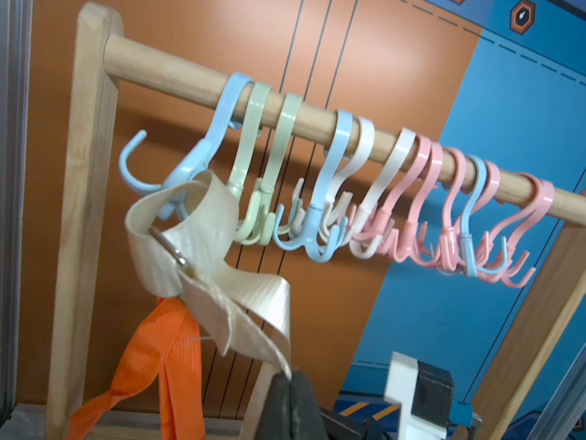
Between point (x=450, y=180) and point (x=541, y=350), which is further from where the shot was taken?
point (x=541, y=350)

From where this photo was taken, how far away is point (x=31, y=82)? In cm, please.
40.0cm

Okay, how far behind point (x=584, y=193) does point (x=341, y=12) sit? In cm, please.
7.1cm

For the log: distance between point (x=317, y=325) and point (x=450, y=180)? In cm, please.
39.2cm

Is point (x=31, y=366) more than 120cm from where the picture was taken?
no

Depth of point (x=317, y=325) from the viewer? In cm, please.
60.4cm

What's the length of the vector from point (x=31, y=82) to point (x=541, y=350)? In cm, please.
70.5cm

